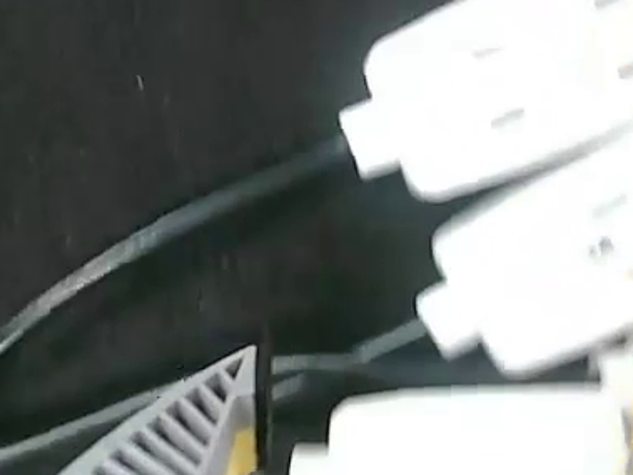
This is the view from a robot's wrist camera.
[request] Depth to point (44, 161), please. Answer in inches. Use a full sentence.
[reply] The distance between the lens and point (44, 161) is 5.7 inches.
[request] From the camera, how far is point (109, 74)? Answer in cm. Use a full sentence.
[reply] The depth of point (109, 74) is 14.2 centimeters.
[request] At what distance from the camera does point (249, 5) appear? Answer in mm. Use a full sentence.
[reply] From where the picture was taken, point (249, 5) is about 141 millimeters away.
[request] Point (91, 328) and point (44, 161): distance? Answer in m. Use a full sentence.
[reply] The Euclidean distance from point (91, 328) to point (44, 161) measures 0.033 meters.
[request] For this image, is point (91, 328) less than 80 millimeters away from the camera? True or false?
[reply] False.
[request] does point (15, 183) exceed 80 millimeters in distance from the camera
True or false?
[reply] True.
